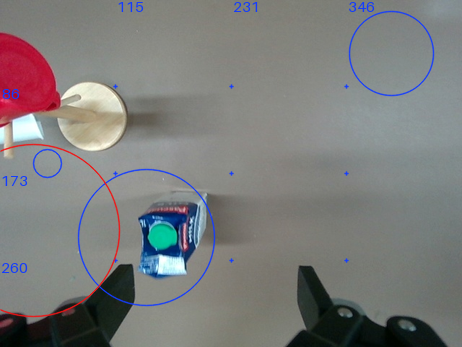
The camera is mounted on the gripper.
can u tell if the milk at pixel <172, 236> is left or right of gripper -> Left
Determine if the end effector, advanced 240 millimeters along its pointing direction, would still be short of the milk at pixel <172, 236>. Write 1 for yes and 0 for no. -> 0
